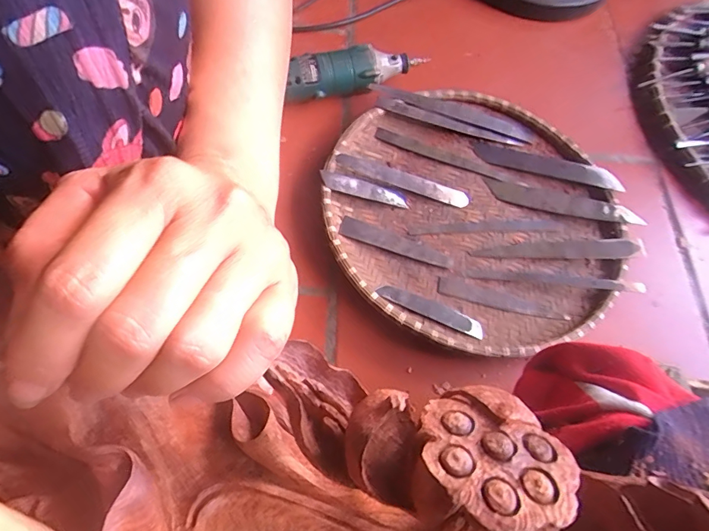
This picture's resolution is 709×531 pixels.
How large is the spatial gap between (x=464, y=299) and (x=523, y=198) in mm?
153

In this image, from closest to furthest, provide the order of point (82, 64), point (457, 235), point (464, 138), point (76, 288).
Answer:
point (76, 288), point (82, 64), point (457, 235), point (464, 138)

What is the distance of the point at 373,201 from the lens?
49.9 centimetres

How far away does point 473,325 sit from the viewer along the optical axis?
44.2cm

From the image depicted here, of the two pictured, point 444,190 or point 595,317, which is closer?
point 595,317

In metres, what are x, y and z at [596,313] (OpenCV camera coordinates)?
(0.242, 0.049, 0.437)

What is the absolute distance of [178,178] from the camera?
0.429ft

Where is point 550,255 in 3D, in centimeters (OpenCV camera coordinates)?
(21.7, -1.2, 48.4)

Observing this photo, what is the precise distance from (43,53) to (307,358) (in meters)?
0.120

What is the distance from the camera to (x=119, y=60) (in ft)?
0.457

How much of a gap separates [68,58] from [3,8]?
0.81 inches

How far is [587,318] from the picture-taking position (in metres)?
0.438

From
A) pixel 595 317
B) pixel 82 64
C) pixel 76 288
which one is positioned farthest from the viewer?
pixel 595 317

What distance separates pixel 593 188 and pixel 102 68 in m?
0.522

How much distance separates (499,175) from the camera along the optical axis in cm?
52.9

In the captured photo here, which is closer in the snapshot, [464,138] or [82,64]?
[82,64]

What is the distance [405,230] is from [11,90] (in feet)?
1.315

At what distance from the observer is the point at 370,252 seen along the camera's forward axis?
1.553 ft

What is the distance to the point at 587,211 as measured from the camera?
1.650 feet

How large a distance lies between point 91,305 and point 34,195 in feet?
0.345

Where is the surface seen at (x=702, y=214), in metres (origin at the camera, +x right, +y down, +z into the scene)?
(0.410, -0.060, 0.515)

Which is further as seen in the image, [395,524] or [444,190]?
[444,190]

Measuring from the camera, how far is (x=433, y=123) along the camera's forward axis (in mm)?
552
